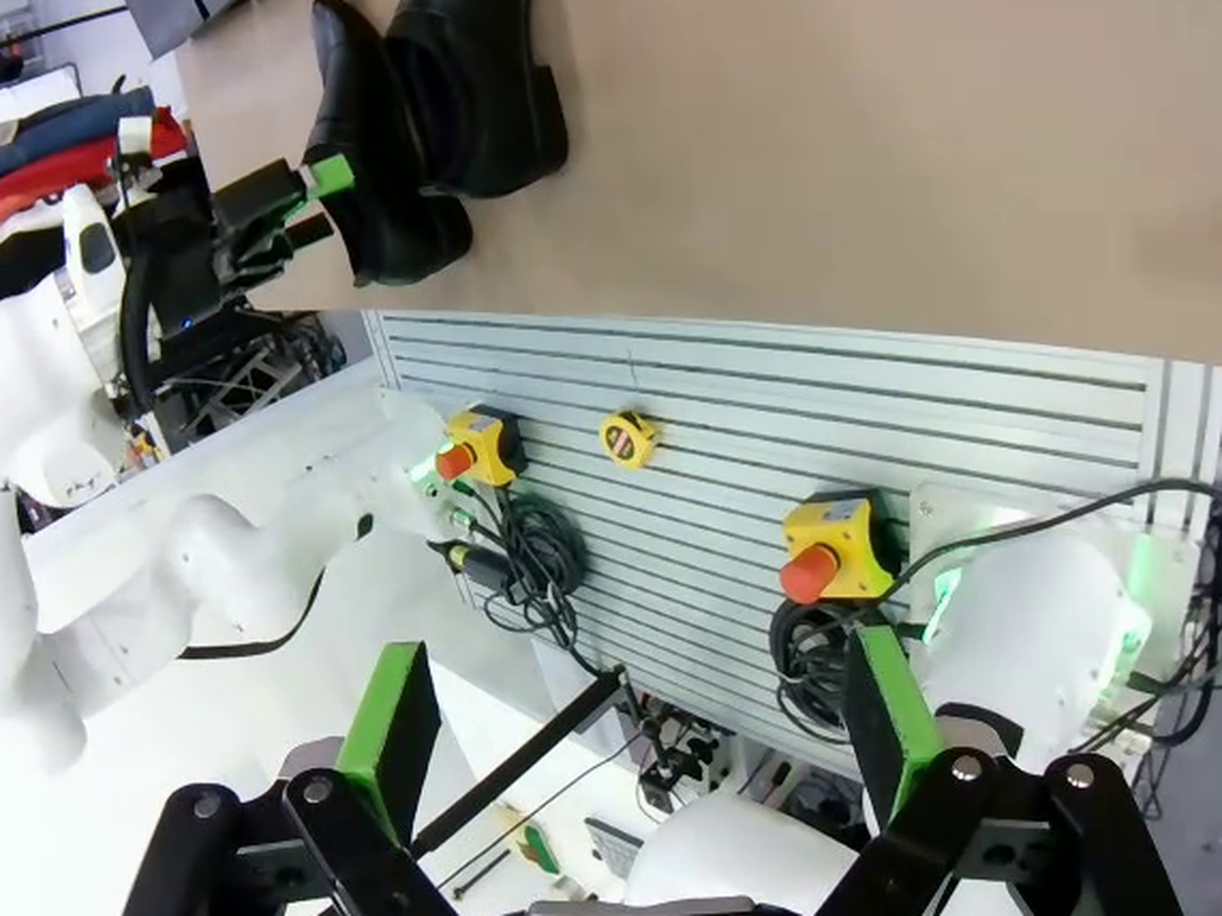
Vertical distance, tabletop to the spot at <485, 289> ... 0 inches.
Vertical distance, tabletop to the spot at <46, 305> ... 13 inches.
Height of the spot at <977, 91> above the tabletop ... 0 inches.
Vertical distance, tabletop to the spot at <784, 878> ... 5 inches.
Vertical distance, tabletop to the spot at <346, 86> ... 2 inches.
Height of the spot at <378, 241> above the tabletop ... 3 inches.
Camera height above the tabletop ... 15 inches.
